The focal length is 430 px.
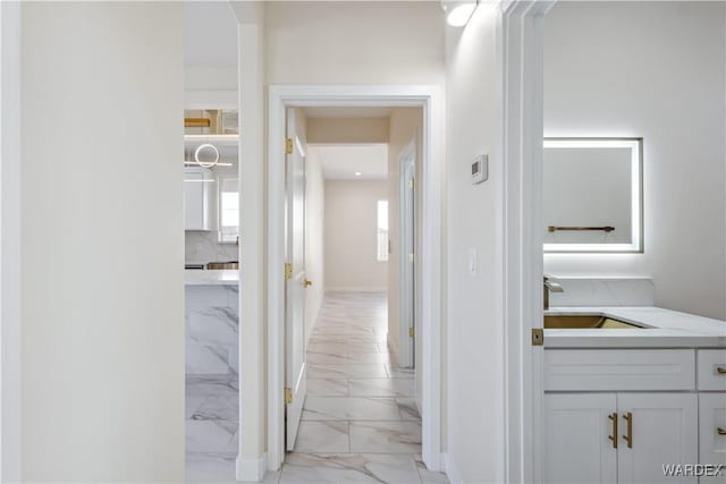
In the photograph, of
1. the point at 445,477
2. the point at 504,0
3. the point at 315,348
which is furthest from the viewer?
the point at 315,348

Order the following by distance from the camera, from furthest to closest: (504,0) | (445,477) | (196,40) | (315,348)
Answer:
(315,348)
(196,40)
(445,477)
(504,0)

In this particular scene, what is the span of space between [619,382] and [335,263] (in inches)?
334

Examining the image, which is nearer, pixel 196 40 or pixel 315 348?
pixel 196 40

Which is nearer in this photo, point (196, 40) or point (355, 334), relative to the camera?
point (196, 40)

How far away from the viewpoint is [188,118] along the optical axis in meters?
4.68

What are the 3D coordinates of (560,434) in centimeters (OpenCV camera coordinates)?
(72, 70, 156)

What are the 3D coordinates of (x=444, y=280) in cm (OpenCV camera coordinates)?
(44, 21, 232)

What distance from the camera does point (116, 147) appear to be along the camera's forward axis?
822mm

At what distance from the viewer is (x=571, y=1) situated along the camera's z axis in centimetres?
228

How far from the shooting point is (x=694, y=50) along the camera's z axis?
7.51 ft

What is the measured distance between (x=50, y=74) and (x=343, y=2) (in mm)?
1985

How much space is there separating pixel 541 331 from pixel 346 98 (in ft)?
5.04

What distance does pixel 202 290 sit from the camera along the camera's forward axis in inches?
146

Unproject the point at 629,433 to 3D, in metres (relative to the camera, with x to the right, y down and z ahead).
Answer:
(0.97, 0.70, 1.55)

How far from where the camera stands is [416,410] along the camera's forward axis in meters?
3.11

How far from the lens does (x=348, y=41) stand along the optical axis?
2299mm

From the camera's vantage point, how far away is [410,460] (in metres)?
2.41

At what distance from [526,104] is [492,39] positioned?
0.35m

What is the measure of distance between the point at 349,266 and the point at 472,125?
822 centimetres

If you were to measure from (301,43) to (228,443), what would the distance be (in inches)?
92.8

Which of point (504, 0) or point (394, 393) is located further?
point (394, 393)

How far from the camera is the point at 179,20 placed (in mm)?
1105
